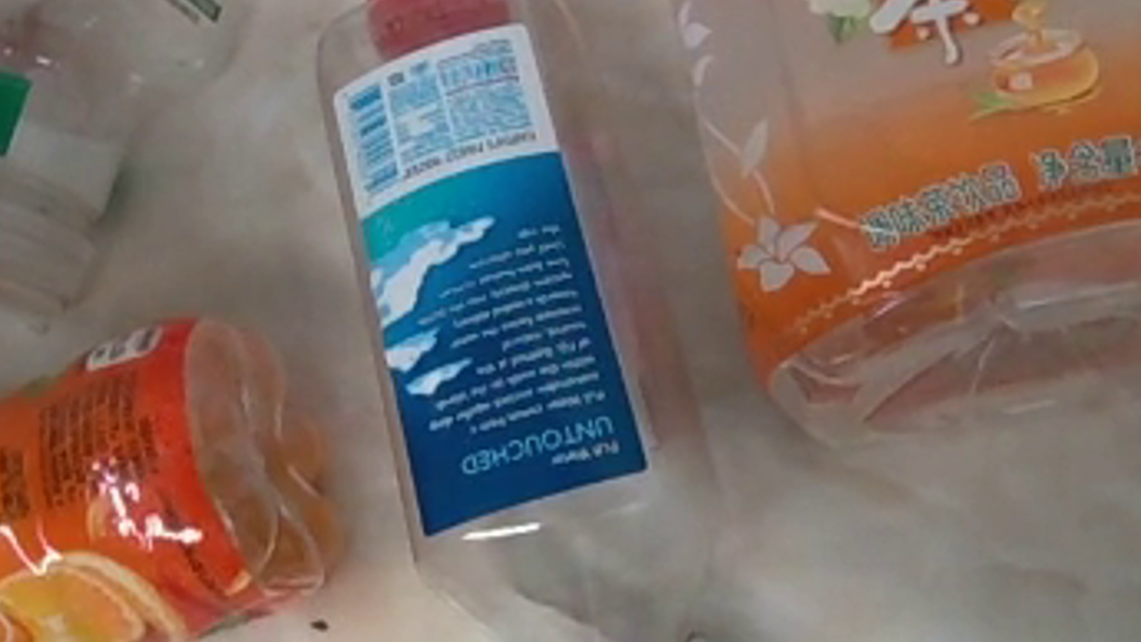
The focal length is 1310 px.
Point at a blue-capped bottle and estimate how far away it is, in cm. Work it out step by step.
Location: (553, 464)
Edge pixels: (388, 404), (676, 345)
Span in pixels = √((676 - 388)² + (404 - 345)²) = 294 px
Real span ≈ 5.3 cm
Distance = focal length · real span / span in pixels = 1310 · 5.3 / 294 = 23.6 cm
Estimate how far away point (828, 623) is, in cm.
25.4
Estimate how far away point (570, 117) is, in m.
0.242
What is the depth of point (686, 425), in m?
0.231
